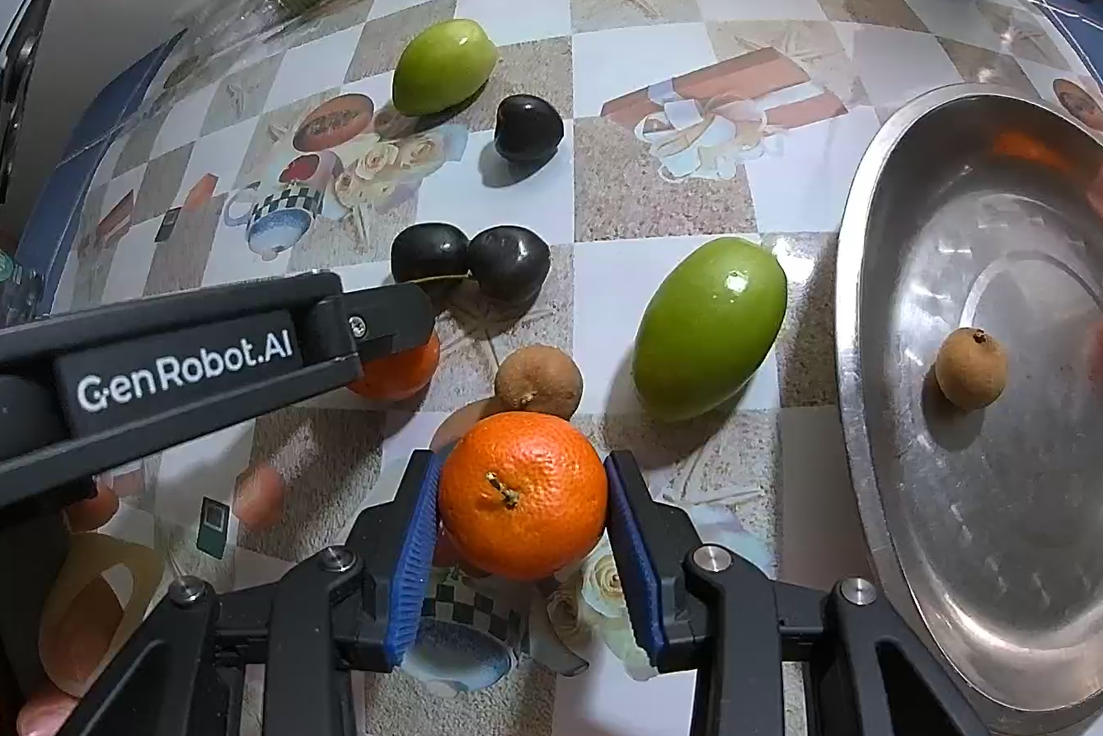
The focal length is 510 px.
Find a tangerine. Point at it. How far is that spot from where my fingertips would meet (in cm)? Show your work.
Where the fingertips would meet: pixel (520, 474), depth ≈ 12.9 cm
Tangerine: pixel (521, 491), depth ≈ 10.2 cm
Forward = object depth - fingertip depth = 10.2 - 12.9 = -2.7 cm
Right of the fingertips ≈ 0.0 cm
Down from the fingertips ≈ -0.4 cm
Distance = sqrt(forward^2 + right^2 + down^2) = sqrt((-2.7)^2 + 0.0^2 + (-0.4)^2) = 2.7 cm
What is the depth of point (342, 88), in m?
0.256
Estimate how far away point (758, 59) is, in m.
0.184
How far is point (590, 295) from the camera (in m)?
0.171
